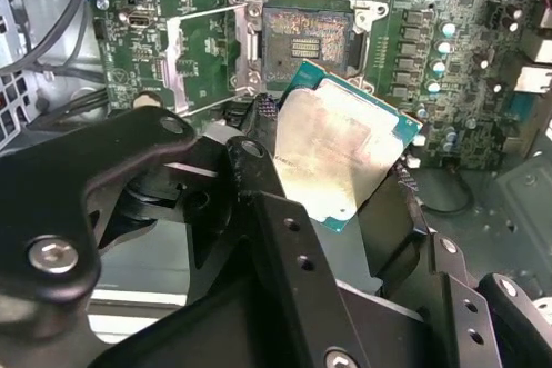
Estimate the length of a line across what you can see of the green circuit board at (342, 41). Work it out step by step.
Physical size ≈ 28.4 cm
Opposite edges: (99, 41), (519, 41)
Size in the image = 519 − 99 = 420 px
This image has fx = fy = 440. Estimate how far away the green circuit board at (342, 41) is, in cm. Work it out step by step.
Distance from the camera = focal length × physical size / size in the image = 440 × 28.4 / 420 = 29.8 cm
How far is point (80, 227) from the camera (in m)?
0.067
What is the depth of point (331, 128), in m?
0.140
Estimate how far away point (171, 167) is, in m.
0.100
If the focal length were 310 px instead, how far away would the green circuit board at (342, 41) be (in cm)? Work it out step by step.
Distance from the camera = focal length × physical size / size in the image = 310 × 28.4 / 420 = 21.0 cm
